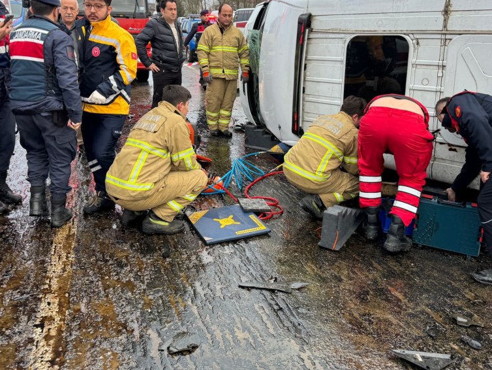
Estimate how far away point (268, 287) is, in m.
2.996
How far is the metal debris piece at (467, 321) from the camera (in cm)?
265.4
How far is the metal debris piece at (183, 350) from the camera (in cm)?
237.9
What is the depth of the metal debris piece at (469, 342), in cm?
248.4
